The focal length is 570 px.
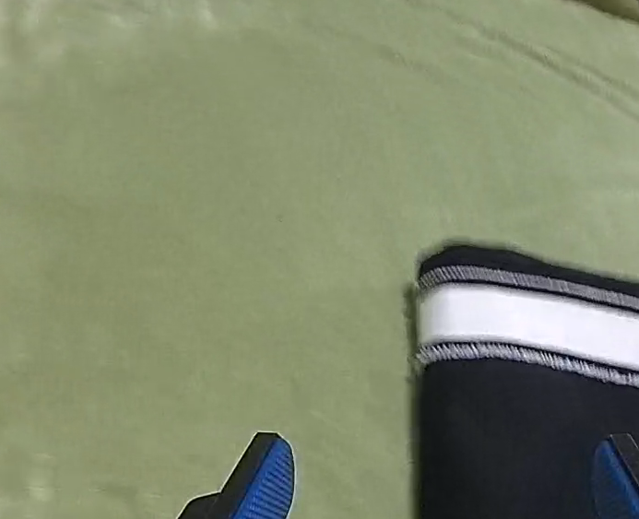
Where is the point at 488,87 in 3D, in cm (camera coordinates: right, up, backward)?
(13.6, 14.7, -44.6)

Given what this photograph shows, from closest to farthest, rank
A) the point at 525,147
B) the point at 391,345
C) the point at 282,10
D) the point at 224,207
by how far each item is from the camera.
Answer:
the point at 391,345
the point at 224,207
the point at 525,147
the point at 282,10

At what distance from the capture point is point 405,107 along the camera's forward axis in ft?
1.336

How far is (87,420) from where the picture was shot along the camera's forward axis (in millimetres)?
228

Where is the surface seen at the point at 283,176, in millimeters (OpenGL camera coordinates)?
(-23, 50, -343)

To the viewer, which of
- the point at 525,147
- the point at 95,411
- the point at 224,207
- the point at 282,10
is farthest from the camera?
the point at 282,10

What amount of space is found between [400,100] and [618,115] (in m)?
0.211

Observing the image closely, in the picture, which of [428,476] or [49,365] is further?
[49,365]

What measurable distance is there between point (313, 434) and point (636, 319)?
0.166 m

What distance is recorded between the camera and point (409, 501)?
21.5 cm

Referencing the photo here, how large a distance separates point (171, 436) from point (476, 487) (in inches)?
4.99

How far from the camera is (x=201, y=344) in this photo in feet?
0.853

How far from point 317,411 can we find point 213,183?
0.511 ft

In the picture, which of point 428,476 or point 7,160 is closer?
point 428,476

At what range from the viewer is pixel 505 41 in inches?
20.16

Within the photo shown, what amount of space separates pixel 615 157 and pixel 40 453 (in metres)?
0.440

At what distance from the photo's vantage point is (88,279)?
0.279 m

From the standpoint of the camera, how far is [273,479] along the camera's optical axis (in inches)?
4.35

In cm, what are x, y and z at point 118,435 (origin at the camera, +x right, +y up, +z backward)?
(-8.9, -7.2, -22.5)

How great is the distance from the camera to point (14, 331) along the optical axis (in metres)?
0.254

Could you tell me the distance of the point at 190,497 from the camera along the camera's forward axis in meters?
0.210

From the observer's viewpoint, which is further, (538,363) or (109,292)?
(109,292)

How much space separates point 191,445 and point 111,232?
133 mm
